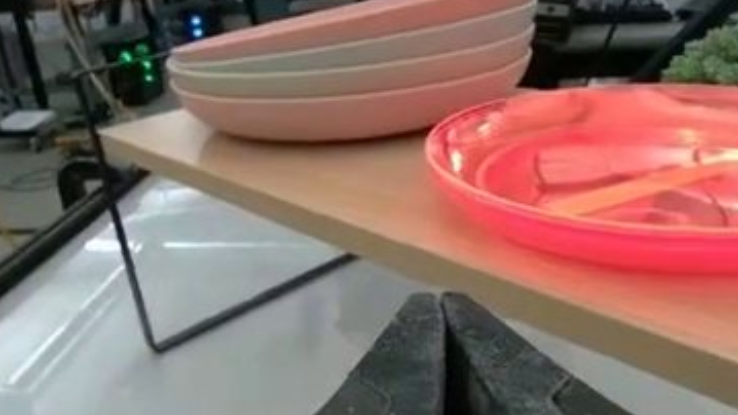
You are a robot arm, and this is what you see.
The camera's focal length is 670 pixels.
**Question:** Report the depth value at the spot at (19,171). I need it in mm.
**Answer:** ~3484 mm

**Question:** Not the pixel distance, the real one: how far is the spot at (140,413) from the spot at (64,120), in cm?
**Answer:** ~404 cm

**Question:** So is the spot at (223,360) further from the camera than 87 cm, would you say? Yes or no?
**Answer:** No

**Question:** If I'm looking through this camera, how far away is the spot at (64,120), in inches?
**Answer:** ~157 in

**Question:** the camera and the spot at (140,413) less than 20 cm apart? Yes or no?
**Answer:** No

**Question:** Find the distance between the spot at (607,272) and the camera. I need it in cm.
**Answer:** ~17 cm

